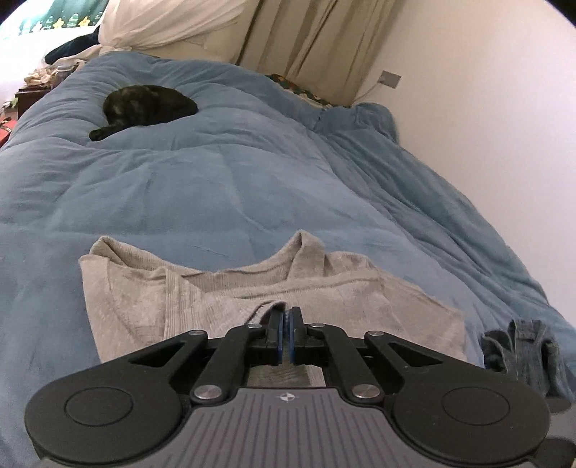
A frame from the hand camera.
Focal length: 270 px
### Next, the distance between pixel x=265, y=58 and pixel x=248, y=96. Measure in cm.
approximately 54.1 cm

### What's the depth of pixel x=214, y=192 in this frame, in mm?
approximately 410 mm

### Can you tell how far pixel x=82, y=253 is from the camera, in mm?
approximately 245 mm

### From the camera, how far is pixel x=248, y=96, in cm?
approximately 92.6 cm

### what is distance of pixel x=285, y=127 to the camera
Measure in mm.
approximately 781 mm

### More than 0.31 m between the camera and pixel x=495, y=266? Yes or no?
yes

